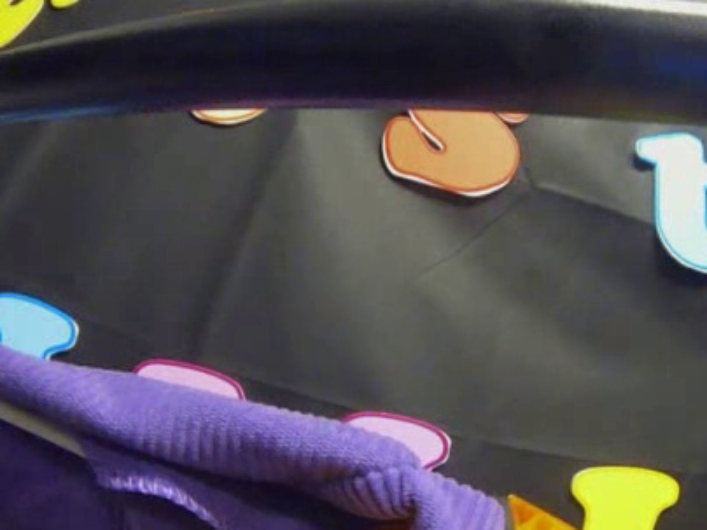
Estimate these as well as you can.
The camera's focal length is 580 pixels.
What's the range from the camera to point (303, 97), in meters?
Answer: ~0.068 meters.
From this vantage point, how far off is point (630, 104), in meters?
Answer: ~0.054 meters.
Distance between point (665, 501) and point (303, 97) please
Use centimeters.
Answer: ~69.0 centimeters.
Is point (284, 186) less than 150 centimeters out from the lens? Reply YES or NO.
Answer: YES.
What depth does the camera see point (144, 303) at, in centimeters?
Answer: ~56.6 centimeters.
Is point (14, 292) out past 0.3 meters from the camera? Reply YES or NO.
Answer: YES.
